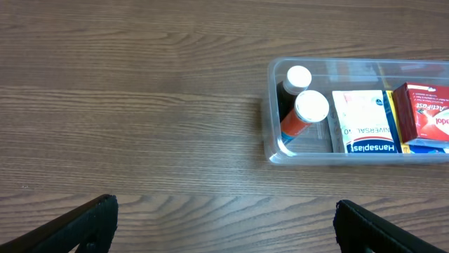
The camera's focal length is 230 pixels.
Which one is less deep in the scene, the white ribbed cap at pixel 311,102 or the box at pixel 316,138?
The white ribbed cap.
